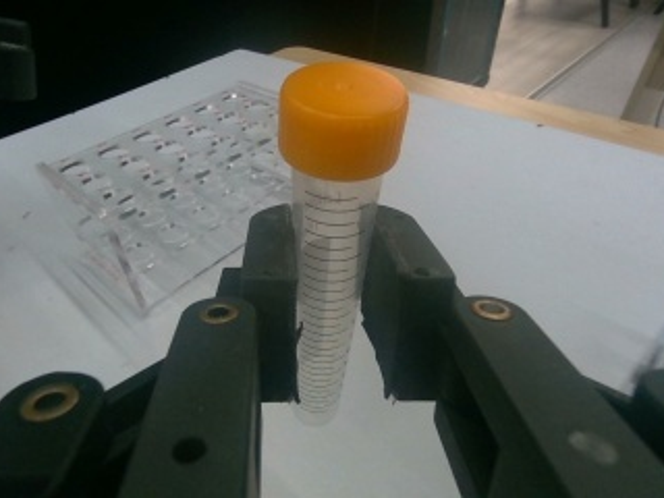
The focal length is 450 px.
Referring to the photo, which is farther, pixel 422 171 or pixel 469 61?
pixel 469 61

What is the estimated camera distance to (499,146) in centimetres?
39.8

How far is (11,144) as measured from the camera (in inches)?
16.50

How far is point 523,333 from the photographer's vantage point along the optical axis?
0.070 meters

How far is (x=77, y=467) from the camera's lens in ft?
0.161

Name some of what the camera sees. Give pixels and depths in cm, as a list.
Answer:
- tube (328, 281): 9.1 cm

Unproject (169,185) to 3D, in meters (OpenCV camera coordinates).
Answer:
(-0.088, -0.034, 0.236)

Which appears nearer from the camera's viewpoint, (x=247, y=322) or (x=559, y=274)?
(x=247, y=322)

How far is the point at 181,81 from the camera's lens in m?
0.528

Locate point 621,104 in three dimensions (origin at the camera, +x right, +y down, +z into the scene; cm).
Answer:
(126.7, -63.5, 207.6)

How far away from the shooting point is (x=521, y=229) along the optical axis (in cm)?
31.4

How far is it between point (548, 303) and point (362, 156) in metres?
0.230

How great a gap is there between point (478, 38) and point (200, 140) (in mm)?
1813

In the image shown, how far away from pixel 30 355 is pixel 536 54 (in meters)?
2.895

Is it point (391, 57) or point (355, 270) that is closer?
point (355, 270)

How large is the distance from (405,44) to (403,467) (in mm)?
1489

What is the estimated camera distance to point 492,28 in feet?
6.144

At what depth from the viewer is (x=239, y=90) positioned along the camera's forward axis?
0.323 meters
